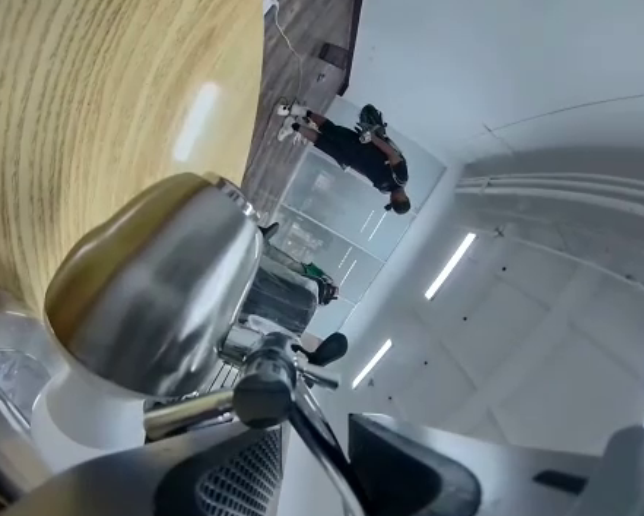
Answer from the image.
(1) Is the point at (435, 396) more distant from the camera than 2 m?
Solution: Yes.
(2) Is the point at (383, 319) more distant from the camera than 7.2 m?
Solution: No.
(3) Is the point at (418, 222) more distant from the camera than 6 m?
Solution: No.
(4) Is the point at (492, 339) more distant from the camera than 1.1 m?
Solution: Yes.
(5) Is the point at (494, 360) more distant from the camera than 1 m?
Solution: Yes.
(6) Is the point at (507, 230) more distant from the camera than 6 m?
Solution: No.
